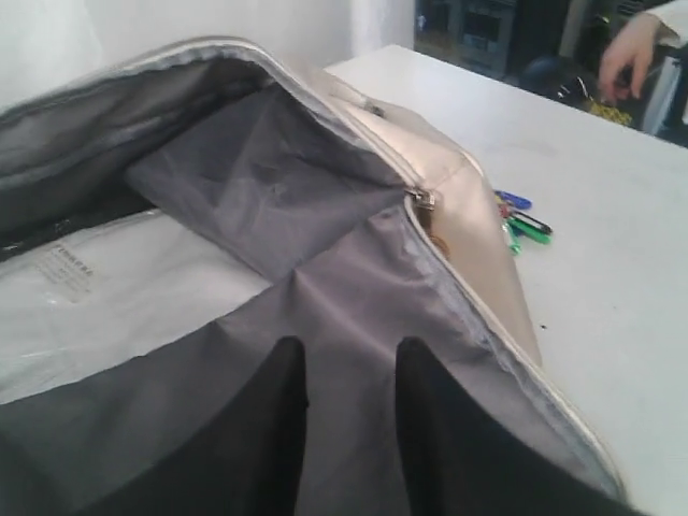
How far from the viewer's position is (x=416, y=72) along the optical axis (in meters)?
0.97

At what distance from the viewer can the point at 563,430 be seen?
24.8cm

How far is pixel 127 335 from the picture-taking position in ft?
1.16

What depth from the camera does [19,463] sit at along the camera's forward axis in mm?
238

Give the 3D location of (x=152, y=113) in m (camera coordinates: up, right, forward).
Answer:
(0.091, -0.145, 0.404)

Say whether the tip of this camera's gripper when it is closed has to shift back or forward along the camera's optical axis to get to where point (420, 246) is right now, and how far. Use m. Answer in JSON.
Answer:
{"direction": "forward", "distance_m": 0.158}

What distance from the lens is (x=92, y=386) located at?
0.28 meters

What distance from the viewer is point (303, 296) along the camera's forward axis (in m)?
0.33

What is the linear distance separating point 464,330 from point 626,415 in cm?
19.8

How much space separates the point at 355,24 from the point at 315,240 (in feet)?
2.54

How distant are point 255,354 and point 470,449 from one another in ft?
0.78

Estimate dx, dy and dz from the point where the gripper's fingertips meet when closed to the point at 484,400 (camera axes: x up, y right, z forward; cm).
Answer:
(-5.3, 7.0, 15.0)

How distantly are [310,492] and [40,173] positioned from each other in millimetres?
287

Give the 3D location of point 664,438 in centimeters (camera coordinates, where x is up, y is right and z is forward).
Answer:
(-14.1, 22.2, 36.7)

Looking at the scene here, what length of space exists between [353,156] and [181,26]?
543mm

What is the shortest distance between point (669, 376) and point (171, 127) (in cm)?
43.3

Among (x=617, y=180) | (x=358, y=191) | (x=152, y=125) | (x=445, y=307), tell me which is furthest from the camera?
(x=617, y=180)

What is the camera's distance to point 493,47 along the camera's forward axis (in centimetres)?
303.3

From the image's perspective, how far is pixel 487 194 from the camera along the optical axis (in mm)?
323

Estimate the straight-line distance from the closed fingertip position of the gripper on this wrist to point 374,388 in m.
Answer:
0.20

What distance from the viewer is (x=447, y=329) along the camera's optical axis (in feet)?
0.90

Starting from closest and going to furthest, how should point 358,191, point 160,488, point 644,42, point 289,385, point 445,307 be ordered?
point 160,488 < point 289,385 < point 445,307 < point 358,191 < point 644,42

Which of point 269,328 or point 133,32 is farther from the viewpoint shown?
point 133,32

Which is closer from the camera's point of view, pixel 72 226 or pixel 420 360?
pixel 420 360

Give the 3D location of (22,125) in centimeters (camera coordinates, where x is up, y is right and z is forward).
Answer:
(7.3, -21.5, 35.9)

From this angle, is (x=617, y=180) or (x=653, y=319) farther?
(x=617, y=180)

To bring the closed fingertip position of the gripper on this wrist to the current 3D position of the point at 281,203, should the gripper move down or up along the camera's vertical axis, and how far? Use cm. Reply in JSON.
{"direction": "up", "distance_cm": 5.2}
